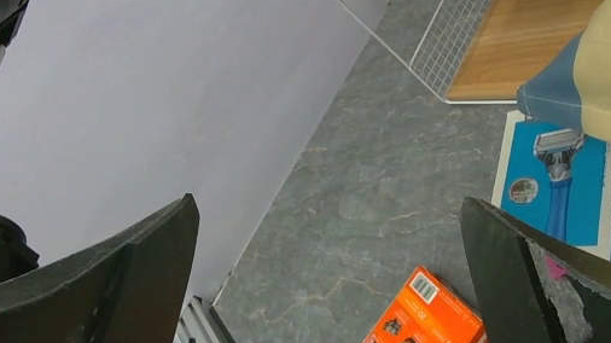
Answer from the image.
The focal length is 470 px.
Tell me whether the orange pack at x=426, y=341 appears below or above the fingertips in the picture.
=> below
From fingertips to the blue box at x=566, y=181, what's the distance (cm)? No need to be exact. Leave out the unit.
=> 32
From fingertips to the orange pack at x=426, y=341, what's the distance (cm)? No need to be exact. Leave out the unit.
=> 33
